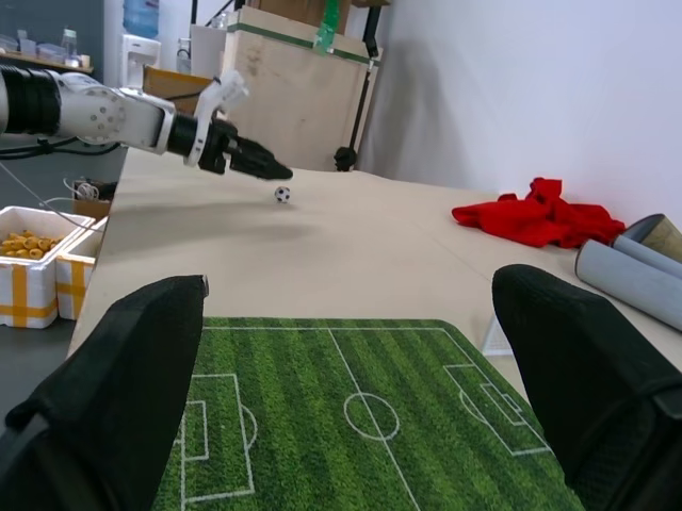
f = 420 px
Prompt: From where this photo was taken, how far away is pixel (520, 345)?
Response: 9.0 cm

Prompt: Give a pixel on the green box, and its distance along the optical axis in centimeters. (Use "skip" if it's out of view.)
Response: skip

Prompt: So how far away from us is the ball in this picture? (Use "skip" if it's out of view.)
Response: 58.1 cm

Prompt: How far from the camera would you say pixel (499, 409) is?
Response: 27.3 cm

